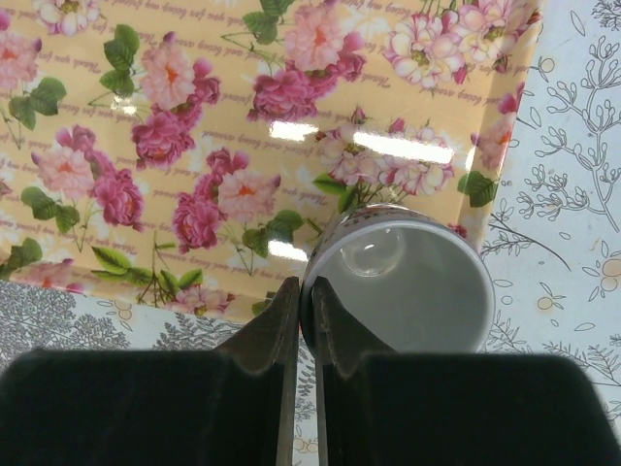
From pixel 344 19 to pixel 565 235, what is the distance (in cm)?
17.0

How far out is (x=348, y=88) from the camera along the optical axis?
200mm

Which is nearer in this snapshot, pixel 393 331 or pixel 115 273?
pixel 393 331

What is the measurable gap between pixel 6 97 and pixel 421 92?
0.23 meters

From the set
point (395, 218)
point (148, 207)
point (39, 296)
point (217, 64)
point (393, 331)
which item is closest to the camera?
point (395, 218)

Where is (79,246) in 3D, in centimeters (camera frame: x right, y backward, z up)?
(-14.2, -23.1, -0.5)

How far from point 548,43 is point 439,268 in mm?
135

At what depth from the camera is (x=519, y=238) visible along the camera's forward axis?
0.22 meters

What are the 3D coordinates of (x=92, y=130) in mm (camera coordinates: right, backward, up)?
(-123, -214, 60)

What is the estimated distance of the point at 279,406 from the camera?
0.07 m

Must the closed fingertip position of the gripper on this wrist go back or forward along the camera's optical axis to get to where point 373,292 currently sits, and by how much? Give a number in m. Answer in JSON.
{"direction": "forward", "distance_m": 0.043}

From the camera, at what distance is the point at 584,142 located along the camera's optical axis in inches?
8.00

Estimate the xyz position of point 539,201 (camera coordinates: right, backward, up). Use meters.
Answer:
(0.128, -0.212, 0.020)

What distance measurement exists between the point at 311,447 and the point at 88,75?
0.27 meters

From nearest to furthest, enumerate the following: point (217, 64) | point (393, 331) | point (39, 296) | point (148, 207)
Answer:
point (393, 331) < point (217, 64) < point (148, 207) < point (39, 296)

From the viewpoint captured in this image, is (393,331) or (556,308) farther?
(556,308)

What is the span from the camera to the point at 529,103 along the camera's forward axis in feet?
0.66

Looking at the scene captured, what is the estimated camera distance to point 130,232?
8.92 inches

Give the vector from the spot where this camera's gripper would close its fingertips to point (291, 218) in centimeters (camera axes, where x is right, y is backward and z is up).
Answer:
(-1.0, -6.9, 3.0)

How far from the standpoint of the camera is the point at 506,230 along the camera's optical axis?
0.712 ft

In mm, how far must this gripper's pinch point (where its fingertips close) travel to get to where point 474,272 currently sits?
62

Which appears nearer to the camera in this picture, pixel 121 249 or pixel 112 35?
pixel 112 35

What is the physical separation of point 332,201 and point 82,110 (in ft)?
0.49

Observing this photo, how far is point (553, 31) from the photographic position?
0.19m

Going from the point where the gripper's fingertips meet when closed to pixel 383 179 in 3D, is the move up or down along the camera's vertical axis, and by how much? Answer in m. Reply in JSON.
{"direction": "up", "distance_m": 0.051}

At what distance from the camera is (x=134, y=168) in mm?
217

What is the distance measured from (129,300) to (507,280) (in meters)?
0.22
